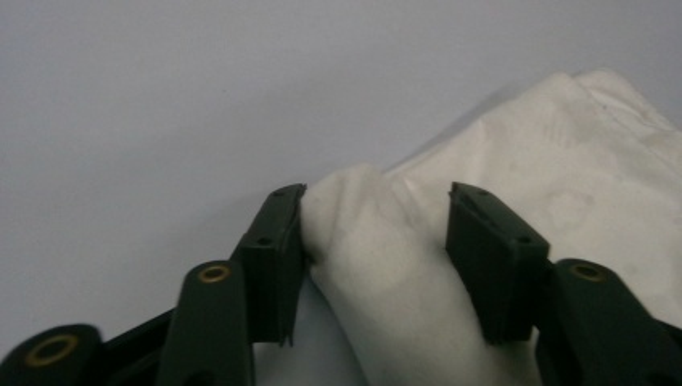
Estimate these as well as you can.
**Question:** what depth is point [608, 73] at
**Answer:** Approx. 14.1 centimetres.

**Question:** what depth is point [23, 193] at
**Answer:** Approx. 11.0 centimetres.

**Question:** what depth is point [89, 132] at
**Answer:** Approx. 12.3 centimetres.

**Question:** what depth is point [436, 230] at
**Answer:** Approx. 9.7 centimetres.

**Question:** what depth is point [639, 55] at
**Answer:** Approx. 16.8 centimetres.

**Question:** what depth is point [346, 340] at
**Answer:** Approx. 9.3 centimetres.

